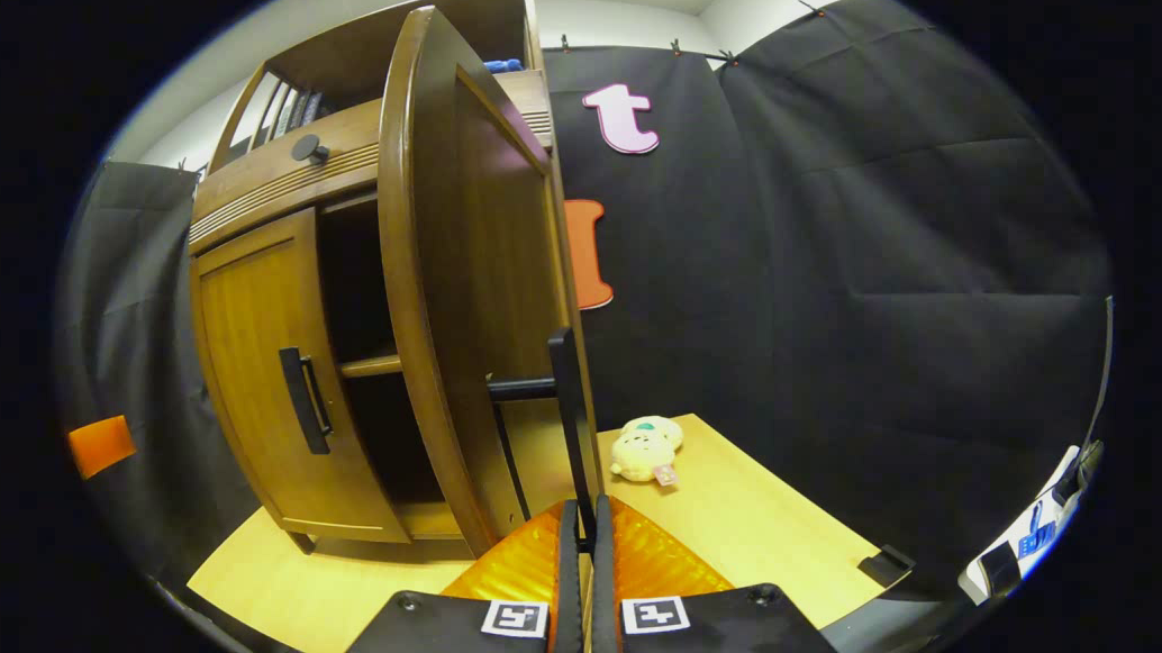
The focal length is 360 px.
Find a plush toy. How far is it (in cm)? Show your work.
Position in the image: (645, 451)
Opposite edges: (612, 444), (676, 453)
Size in pixels = √((676 - 612)² + (453 - 444)²) = 65 px
True size ≈ 14.3 cm
Depth = focal length × true size / size in pixels = 360 × 14.3 / 65 = 79.2 cm
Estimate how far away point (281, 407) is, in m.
0.343
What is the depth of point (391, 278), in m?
0.111
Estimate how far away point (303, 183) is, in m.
0.297
